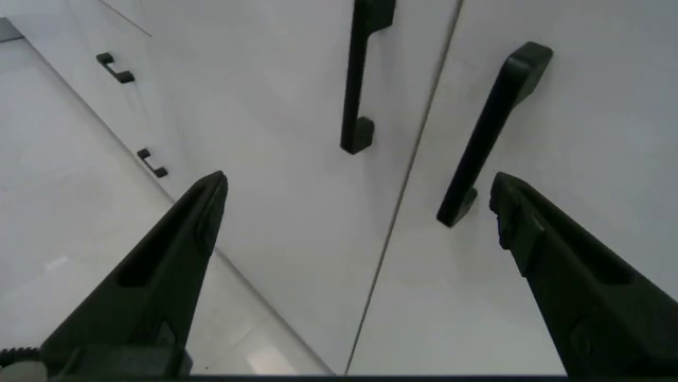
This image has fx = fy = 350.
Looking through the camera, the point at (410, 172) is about 21.4 centimetres away.
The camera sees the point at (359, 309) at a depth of 36.3 centimetres.
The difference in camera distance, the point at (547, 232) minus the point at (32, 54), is -124.6 centimetres.
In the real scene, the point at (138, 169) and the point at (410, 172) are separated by 96.6 centimetres, point to point.
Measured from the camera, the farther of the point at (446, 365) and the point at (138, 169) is the point at (138, 169).
